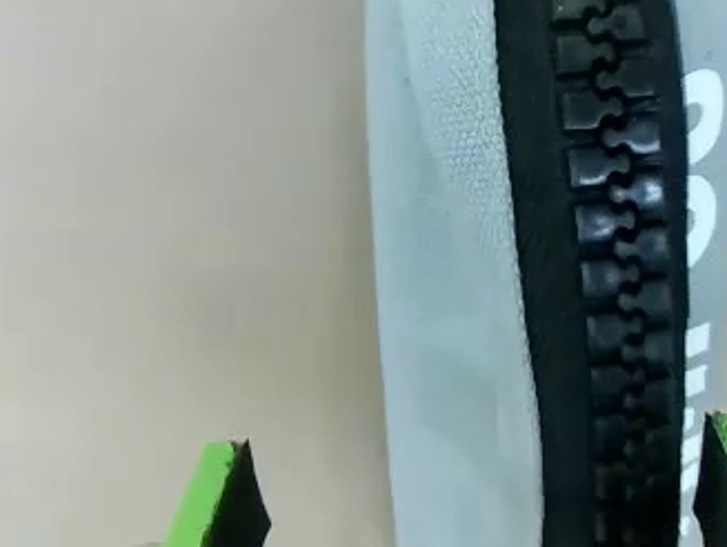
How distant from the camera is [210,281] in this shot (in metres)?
0.221

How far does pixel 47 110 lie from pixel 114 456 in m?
0.111

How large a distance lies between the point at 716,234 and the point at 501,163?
10.0 cm

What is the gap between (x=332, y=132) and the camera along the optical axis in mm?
202

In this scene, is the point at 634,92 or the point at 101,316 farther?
the point at 101,316

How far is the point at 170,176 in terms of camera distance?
21.2cm

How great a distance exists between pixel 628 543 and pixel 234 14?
0.152 metres

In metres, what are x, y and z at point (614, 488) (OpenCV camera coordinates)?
(0.039, 0.035, 0.122)

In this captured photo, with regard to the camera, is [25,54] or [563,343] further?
[25,54]

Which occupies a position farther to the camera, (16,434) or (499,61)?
(16,434)

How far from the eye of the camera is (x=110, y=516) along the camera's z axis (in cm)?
25.9

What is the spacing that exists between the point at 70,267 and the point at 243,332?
55mm

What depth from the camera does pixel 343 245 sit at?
0.212 metres

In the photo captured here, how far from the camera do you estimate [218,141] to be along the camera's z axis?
0.207 meters

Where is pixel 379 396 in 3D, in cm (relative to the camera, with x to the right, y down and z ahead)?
(0.4, 3.5, 22.7)

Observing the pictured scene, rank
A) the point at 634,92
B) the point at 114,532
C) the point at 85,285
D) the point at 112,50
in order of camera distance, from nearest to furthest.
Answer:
the point at 634,92 < the point at 112,50 < the point at 85,285 < the point at 114,532

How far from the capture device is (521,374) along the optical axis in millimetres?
123

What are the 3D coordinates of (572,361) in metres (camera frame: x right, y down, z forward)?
(0.031, 0.013, 0.118)

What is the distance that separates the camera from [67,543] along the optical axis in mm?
267

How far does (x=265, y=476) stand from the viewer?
242 mm

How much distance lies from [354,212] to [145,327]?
0.237ft

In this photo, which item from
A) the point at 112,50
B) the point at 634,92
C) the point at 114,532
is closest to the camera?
the point at 634,92
